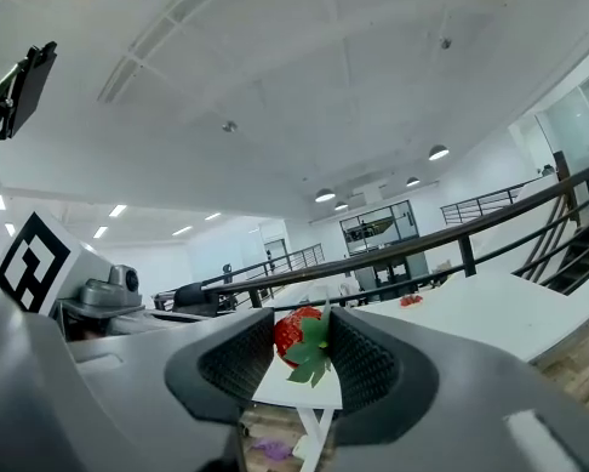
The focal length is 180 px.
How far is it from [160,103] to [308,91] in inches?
92.50

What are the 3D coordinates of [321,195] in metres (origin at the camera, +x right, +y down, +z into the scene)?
(0.688, -1.012, 4.526)

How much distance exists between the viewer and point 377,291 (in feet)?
3.313

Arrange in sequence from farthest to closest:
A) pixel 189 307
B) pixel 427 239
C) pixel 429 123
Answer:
1. pixel 429 123
2. pixel 189 307
3. pixel 427 239

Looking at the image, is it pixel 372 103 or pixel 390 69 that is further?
pixel 372 103

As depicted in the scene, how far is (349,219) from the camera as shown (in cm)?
788.7

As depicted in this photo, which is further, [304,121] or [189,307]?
[304,121]

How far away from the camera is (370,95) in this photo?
287.6 cm

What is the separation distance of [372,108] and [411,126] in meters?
1.739

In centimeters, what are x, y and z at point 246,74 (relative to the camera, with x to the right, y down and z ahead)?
(-71.5, -225.1, 200.9)

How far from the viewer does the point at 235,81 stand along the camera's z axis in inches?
81.42

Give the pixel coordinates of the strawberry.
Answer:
[296,334]

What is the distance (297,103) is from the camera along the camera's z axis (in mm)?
2782

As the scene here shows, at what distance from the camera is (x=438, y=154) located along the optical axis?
11.176ft

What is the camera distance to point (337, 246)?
792.8cm

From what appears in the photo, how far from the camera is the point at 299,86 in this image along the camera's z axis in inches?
96.74

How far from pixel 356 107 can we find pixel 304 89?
4.267 feet

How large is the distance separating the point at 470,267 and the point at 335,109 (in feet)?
11.764
